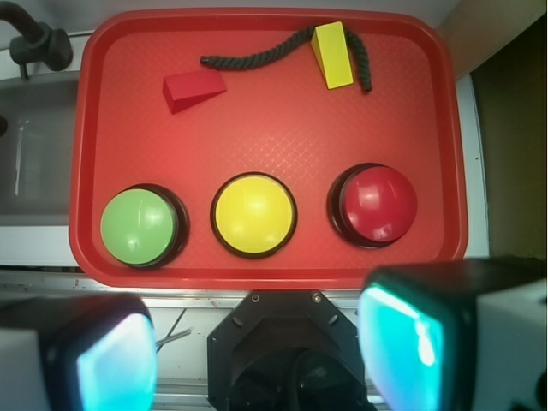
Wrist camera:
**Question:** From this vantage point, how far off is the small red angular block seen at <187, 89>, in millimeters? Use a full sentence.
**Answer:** The z-distance from the camera to the small red angular block seen at <187, 89> is 297 mm.

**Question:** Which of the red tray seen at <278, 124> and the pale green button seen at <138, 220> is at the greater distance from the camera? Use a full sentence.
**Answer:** Of the two, the red tray seen at <278, 124> and the pale green button seen at <138, 220>, the farther is the red tray.

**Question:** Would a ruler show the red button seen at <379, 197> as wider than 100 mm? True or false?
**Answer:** False.

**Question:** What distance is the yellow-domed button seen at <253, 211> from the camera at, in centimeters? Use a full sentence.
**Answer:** The estimated depth of the yellow-domed button seen at <253, 211> from the camera is 26 cm.

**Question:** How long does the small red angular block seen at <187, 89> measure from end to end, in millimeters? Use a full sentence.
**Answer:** In the real world, the longest dimension of the small red angular block seen at <187, 89> is about 66 mm.

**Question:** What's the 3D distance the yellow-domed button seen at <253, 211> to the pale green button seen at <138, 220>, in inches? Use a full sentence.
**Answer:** The actual distance between the yellow-domed button seen at <253, 211> and the pale green button seen at <138, 220> is close to 4 in.

